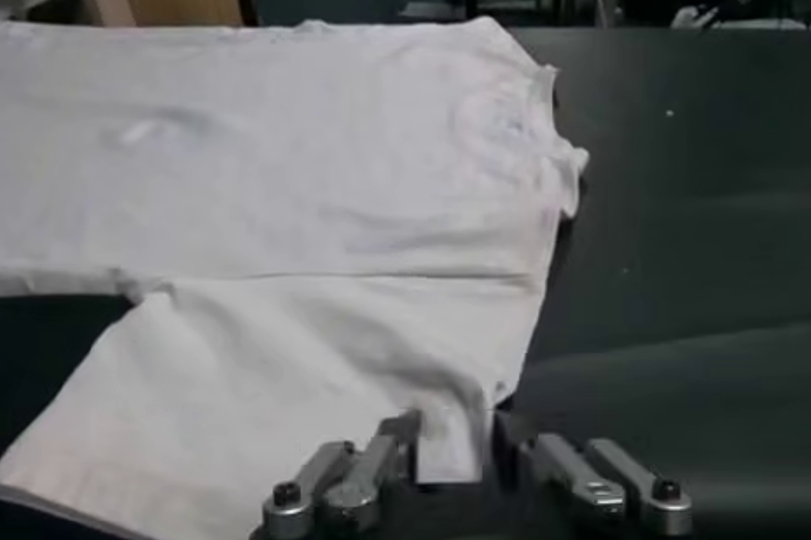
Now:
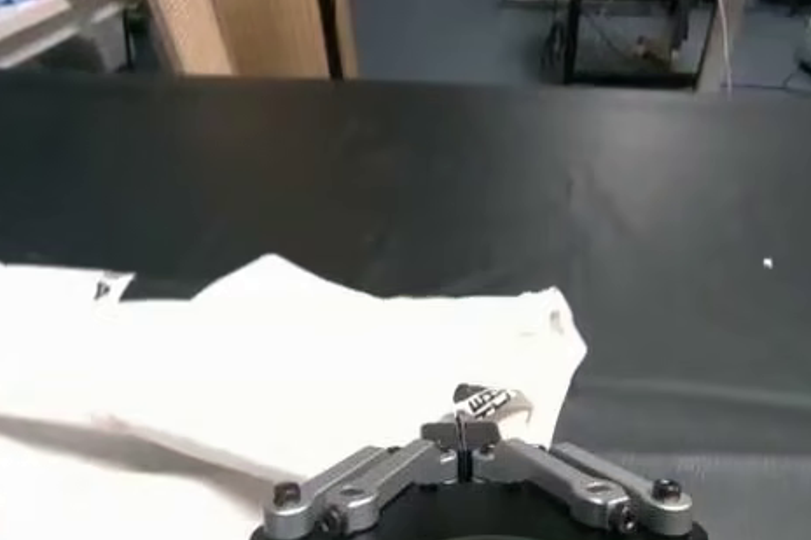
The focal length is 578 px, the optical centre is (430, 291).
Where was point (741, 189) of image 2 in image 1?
[643, 75]
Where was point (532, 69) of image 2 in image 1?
hidden
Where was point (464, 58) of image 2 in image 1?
hidden
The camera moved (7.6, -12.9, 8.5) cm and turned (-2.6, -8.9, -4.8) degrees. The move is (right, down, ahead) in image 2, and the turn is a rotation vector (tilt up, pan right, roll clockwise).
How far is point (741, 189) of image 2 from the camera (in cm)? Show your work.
In image 1: (643, 75)
Lens distortion: small
With the camera's turn undone = (643, 75) rotated by (2.6, 8.9, 4.8) degrees = (778, 51)
Shift in y = 51 - 189 = -138 px
Pixels from centre = 51 - 291 = -240 px
Depth = (focal length · move down - pixels from centre · move ahead) / shift = (578 · (-12.9) - (-240) · 8.5) / (-138) = (-7456.2 - (-2040)) / (-138) = -5416.2 / (-138) = 39.2 cm
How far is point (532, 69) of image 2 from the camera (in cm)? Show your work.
In image 1: hidden, so can't triangulate
Estimated depth ≈ 250.0 cm
